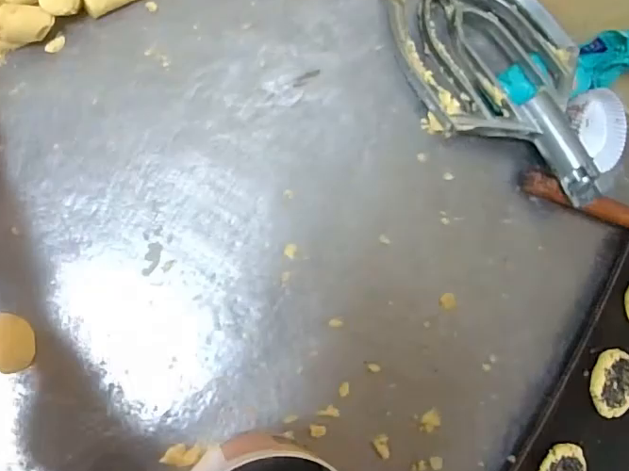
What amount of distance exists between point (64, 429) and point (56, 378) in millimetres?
49

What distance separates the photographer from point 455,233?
600 mm

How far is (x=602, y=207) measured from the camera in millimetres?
647

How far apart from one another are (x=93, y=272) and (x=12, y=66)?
23.5 centimetres

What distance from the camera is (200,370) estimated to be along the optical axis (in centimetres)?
50.8

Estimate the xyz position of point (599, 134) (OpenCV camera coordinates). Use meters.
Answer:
(0.355, -0.133, 0.649)

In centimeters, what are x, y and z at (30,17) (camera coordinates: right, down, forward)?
(-25.3, -22.0, 48.5)

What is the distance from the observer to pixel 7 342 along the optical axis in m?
0.453

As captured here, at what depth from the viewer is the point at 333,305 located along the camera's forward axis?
54.7 centimetres

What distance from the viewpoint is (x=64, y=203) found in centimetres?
50.4

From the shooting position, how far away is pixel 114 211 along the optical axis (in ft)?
1.685

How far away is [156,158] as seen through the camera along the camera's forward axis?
533 mm

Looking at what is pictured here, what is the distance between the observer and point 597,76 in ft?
2.137

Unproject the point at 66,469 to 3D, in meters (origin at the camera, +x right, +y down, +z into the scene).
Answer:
(-0.222, 0.214, 0.467)
